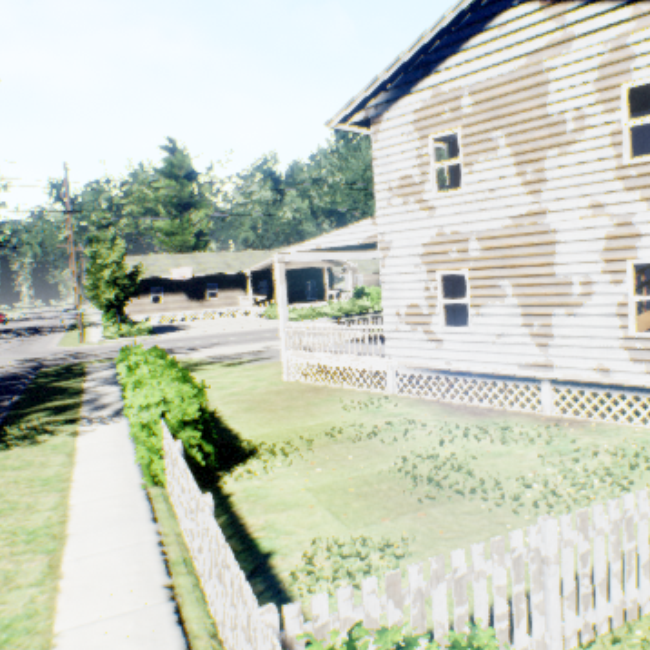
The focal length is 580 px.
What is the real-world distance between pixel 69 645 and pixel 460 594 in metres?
3.99

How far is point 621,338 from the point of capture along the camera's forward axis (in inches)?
451

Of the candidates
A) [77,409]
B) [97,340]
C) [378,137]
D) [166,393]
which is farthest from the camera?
[97,340]

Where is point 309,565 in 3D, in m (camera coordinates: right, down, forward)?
(-0.14, 2.97, 7.32)

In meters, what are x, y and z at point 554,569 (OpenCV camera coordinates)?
(2.03, 2.14, 4.92)

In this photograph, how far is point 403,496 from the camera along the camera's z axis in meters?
9.15

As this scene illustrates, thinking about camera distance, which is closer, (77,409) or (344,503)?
(344,503)

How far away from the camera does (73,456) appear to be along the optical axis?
13.1 meters

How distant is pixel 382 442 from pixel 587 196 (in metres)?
6.76

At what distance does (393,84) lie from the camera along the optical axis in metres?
15.5

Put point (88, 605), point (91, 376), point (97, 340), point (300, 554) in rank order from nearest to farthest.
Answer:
point (88, 605) < point (300, 554) < point (91, 376) < point (97, 340)

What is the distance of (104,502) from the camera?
33.1ft

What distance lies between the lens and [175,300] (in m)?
57.2

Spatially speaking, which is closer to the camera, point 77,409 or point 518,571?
point 518,571

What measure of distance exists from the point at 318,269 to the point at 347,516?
5394cm

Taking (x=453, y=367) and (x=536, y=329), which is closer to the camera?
(x=536, y=329)

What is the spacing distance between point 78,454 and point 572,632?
36.0 ft

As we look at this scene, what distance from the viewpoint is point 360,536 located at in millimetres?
7879

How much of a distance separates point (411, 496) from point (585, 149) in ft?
26.3

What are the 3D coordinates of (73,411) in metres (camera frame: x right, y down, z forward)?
(-7.14, 2.49, 18.00)

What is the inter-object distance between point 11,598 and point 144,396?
388cm

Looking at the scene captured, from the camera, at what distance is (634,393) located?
11.5 meters

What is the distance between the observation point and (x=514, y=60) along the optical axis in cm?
1265
